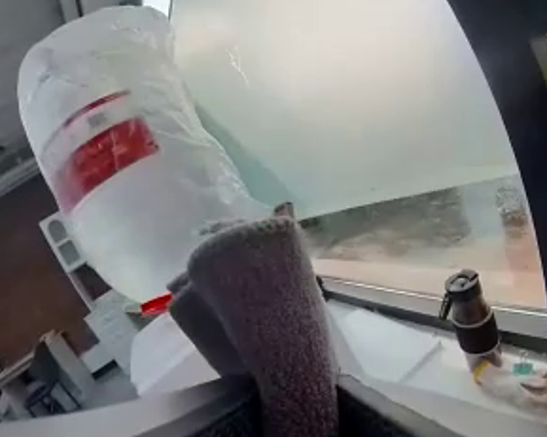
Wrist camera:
1. Distance of the cloth at (265, 301) from camera < 6 centimetres?
No
2. From where this photo was taken, how far away is the surface at (116, 46)? No need to be exact. Write numbers in words.
Thirty-four centimetres
3. The surface at (400, 373) or the surface at (167, 250), farther from camera?
The surface at (400, 373)
4. Tell which is farther away: the surface at (396, 99) or the surface at (260, 120).
The surface at (260, 120)
5. depth from camera for the surface at (271, 14)
No need to be exact. Write numbers in words.
Seventy-three centimetres
6. What's the straight distance from the cloth at (265, 301) over to the surface at (525, 70)? No need to be exact. Write numbers in words.
Forty-three centimetres
7. Depth to the surface at (525, 70), please. No need to be exact. Write numbers in words.
Twenty-seven centimetres
